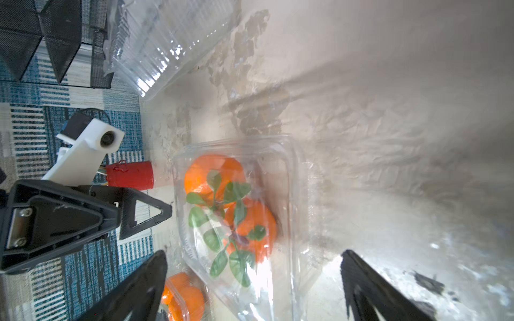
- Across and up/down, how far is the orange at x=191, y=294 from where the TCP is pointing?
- left: 12.0 centimetres and down: 28.0 centimetres
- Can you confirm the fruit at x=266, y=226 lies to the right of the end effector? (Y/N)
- Y
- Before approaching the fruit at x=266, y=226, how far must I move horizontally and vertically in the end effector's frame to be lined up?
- right: 1.1 centimetres and down: 4.8 centimetres
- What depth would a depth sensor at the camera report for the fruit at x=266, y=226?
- 17.9 centimetres
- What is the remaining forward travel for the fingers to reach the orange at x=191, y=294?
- 13.4 centimetres
